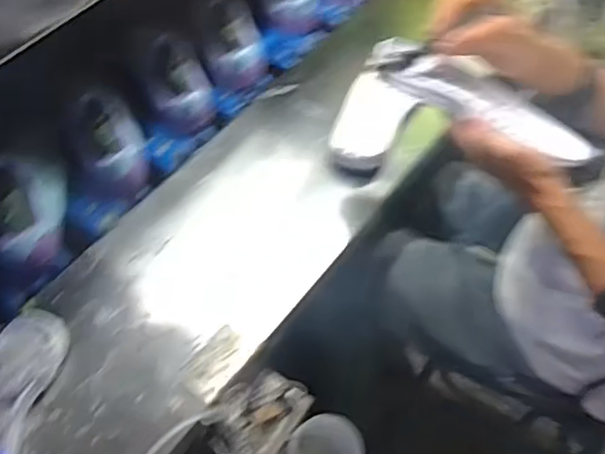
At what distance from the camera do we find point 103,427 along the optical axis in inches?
23.51

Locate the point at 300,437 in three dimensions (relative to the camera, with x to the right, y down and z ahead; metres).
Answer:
(-0.002, 0.218, 0.630)

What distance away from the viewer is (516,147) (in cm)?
63.1

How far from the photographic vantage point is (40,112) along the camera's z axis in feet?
3.014

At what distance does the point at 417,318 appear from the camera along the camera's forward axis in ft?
2.778

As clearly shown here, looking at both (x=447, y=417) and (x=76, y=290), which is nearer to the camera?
(x=76, y=290)

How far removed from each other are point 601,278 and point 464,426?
2.259ft

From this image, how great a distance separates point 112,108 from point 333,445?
1.630 feet

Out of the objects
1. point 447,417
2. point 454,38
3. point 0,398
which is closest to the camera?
point 0,398

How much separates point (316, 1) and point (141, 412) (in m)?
0.716

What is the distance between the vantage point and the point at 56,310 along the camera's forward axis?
65.9 cm

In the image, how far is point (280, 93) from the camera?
2.916ft

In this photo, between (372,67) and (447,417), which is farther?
(447,417)

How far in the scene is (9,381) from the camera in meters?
0.586

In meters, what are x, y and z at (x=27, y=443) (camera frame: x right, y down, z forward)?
(-0.270, 0.212, 0.572)

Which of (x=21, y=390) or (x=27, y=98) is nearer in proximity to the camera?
(x=21, y=390)

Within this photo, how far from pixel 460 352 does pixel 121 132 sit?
1.731 ft

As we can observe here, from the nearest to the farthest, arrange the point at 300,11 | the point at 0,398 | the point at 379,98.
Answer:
1. the point at 0,398
2. the point at 379,98
3. the point at 300,11

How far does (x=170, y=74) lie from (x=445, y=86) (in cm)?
37.8

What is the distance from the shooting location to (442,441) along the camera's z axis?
1206 mm

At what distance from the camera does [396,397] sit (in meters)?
1.240

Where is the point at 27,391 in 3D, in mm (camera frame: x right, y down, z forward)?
(-276, 165, 586)

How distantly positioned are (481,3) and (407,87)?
110 millimetres
